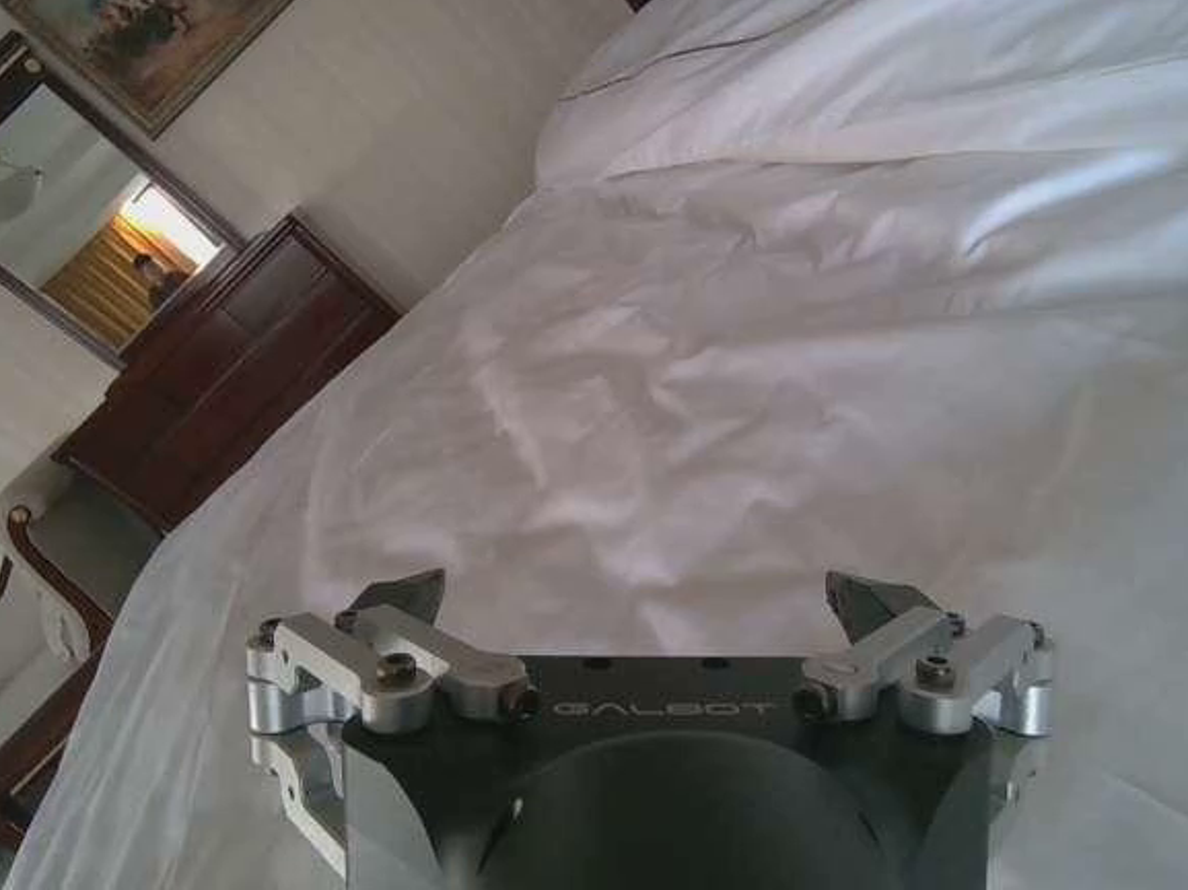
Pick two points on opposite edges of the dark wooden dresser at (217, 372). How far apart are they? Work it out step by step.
True span ≈ 113.3 cm
Edges: (101, 481), (339, 260)
Span in the image = √((339 - 101)² + (481 - 260)²) = 325 px
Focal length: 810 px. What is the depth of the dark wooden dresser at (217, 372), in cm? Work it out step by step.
Distance from the camera = focal length · true span / span in the image = 810 · 113.3 / 325 = 282.4 cm
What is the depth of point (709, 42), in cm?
84.7
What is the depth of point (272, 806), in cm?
55.2
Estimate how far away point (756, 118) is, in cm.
72.1
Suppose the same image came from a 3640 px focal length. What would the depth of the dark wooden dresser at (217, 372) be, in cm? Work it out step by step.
Distance from the camera = focal length · true span / span in the image = 3640 · 113.3 / 325 = 1269.0 cm
